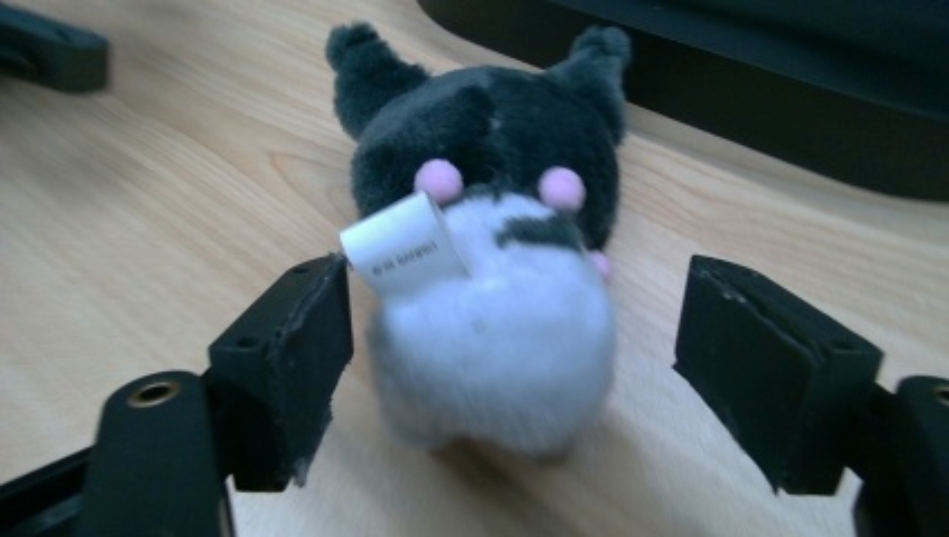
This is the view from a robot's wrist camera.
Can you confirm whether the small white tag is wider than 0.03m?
No
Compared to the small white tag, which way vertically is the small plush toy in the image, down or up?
up
